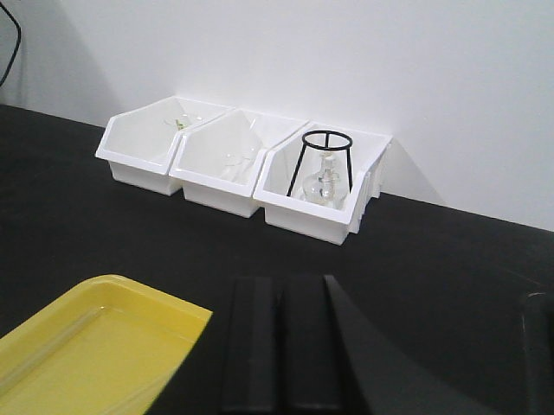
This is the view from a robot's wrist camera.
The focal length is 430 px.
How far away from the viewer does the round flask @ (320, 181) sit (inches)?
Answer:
27.9 inches
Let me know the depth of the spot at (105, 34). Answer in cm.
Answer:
95.2 centimeters
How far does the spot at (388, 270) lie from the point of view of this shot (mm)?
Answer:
602 millimeters
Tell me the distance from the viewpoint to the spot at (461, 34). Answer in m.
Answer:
0.660 meters
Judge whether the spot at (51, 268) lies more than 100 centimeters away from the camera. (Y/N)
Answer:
N
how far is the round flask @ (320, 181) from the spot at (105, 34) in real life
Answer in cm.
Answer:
61.2 centimeters
